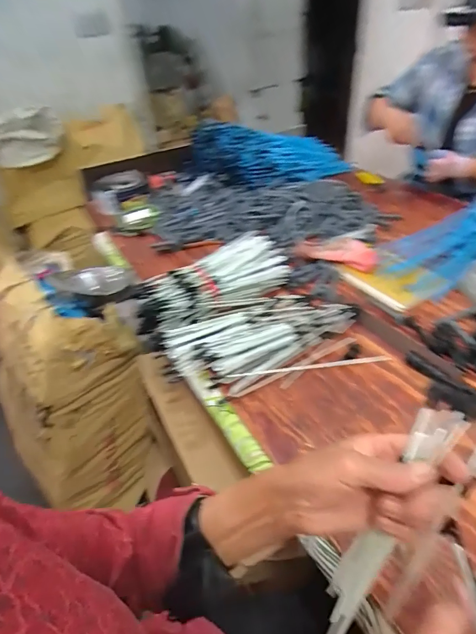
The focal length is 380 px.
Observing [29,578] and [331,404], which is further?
[331,404]

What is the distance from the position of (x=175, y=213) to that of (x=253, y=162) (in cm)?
31.6

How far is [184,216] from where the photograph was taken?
44.02 inches

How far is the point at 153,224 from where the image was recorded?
45.85 inches

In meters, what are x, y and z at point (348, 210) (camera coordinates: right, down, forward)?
(0.315, -0.304, 1.076)

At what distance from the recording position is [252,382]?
0.61 metres

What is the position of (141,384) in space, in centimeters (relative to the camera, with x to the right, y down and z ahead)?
(-26.9, 18.8, 105.0)

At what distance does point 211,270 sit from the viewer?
73.1 centimetres

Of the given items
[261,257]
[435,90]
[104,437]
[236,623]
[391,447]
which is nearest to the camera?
[391,447]

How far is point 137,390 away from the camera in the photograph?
1046 millimetres

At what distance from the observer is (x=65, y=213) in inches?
103.18

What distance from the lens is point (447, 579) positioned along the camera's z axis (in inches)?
9.67

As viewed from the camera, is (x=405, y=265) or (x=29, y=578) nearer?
(x=29, y=578)

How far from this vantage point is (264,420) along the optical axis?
566 mm

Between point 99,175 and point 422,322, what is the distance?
1320 mm

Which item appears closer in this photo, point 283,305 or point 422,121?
point 283,305

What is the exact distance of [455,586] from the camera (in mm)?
241

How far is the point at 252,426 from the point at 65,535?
1.039 feet

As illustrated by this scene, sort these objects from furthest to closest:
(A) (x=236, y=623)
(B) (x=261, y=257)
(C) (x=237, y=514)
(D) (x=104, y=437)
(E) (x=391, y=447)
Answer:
(D) (x=104, y=437) > (B) (x=261, y=257) > (A) (x=236, y=623) > (C) (x=237, y=514) > (E) (x=391, y=447)

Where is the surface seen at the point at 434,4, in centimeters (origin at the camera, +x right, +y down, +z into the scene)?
(106.8, -169.6, 204.9)

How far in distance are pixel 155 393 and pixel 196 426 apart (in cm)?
11.4

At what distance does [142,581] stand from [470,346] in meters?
0.59

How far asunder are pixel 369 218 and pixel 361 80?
1.82 metres
